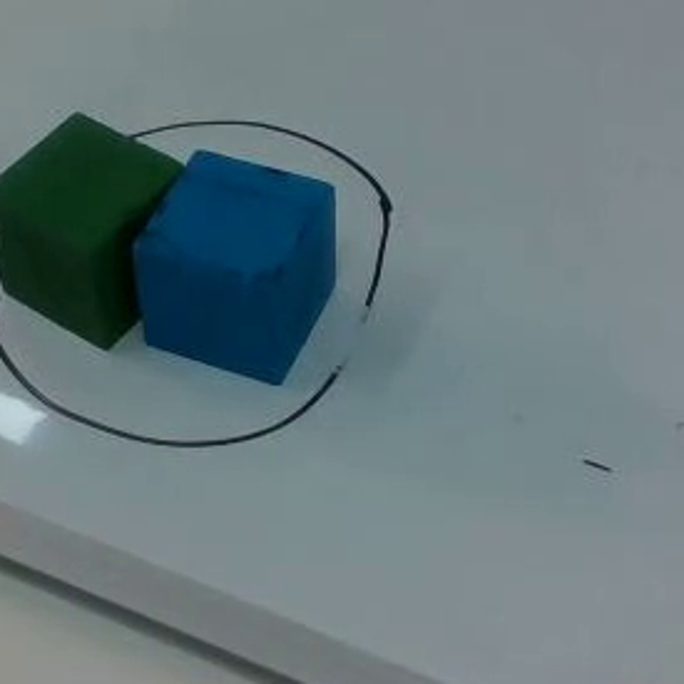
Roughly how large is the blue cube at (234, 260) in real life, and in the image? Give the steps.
Actual span ≈ 6.8 cm
Edges: (202, 362), (264, 168)
Span in the image = √((264 - 202)² + (362 - 168)²) = 204 px
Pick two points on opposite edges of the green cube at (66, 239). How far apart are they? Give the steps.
Actual span ≈ 6.6 cm
Edges: (33, 307), (118, 136)
Span in the image = √((118 - 33)² + (307 - 136)²) = 191 px
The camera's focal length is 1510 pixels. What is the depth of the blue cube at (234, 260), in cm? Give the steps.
Distance from the camera = focal length · actual span / span in the image = 1510 · 6.8 / 204 = 50.3 cm
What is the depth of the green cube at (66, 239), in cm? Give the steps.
Distance from the camera = focal length · actual span / span in the image = 1510 · 6.6 / 191 = 52.2 cm
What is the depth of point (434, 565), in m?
0.457
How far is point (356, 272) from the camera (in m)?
0.540
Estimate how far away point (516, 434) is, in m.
0.487
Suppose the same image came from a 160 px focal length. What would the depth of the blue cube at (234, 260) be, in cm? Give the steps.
Distance from the camera = focal length · actual span / span in the image = 160 · 6.8 / 204 = 5.3 cm
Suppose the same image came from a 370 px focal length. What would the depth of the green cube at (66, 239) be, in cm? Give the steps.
Distance from the camera = focal length · actual span / span in the image = 370 · 6.6 / 191 = 12.8 cm
